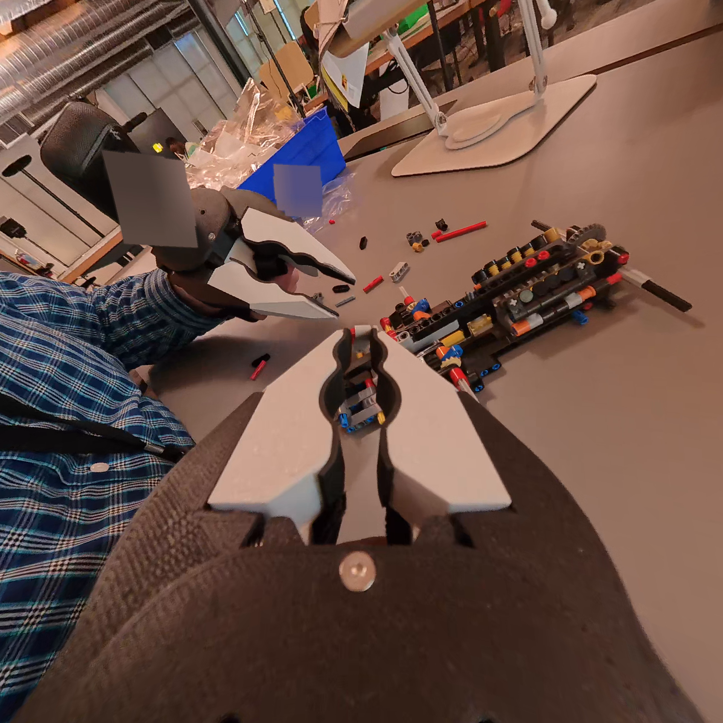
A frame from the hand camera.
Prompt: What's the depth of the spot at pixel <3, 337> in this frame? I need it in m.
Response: 0.240 metres.

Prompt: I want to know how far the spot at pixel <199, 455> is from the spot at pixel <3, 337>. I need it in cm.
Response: 29.9 centimetres.

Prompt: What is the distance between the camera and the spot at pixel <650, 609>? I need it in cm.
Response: 10.8 centimetres.

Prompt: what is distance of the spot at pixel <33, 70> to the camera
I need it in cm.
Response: 428.0 centimetres.

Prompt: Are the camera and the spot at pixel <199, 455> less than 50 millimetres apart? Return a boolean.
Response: False

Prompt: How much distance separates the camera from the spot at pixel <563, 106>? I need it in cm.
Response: 34.1 centimetres.

